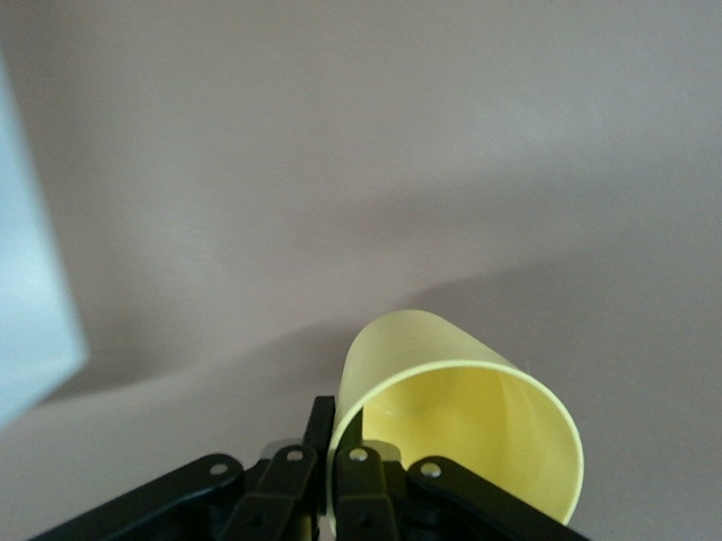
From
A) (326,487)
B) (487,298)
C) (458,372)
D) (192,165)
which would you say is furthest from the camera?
(487,298)

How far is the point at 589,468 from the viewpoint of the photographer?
0.921ft

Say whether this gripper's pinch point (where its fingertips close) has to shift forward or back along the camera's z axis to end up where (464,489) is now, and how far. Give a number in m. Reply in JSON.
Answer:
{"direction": "back", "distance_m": 0.061}

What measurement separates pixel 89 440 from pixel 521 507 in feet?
0.822

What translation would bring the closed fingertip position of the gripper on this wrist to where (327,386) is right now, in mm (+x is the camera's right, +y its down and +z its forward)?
(-11, 3, 95)

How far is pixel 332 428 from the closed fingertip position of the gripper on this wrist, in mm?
21

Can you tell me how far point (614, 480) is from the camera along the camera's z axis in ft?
0.930

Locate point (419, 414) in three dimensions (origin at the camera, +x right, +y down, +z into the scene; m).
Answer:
(0.027, 0.069, 0.216)

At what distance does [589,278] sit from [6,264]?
1.097 ft

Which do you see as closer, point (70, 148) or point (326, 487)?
point (326, 487)

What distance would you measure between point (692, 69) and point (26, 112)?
14.77 inches

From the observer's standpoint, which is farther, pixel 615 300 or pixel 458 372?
pixel 615 300

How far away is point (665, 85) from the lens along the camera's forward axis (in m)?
0.257

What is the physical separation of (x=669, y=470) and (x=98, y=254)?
0.378 metres

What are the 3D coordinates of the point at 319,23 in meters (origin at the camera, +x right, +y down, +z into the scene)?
(-0.024, -0.138, 0.236)

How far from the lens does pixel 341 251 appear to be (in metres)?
0.251

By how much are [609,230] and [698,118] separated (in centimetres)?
8.5

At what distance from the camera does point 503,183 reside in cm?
25.5

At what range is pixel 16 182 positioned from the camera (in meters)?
0.232

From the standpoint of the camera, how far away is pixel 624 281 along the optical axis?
0.268 meters

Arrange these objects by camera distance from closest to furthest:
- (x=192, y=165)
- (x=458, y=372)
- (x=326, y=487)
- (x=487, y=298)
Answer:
(x=326, y=487)
(x=458, y=372)
(x=192, y=165)
(x=487, y=298)

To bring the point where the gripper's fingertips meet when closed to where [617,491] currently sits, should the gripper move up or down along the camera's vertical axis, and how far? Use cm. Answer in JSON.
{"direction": "down", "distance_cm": 8.0}

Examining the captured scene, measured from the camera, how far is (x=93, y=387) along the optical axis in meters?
0.247

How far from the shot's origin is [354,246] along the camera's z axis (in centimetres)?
25.2

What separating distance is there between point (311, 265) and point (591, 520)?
0.248 m

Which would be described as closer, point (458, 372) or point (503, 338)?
point (458, 372)

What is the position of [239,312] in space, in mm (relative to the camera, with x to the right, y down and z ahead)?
(-71, 21, 250)
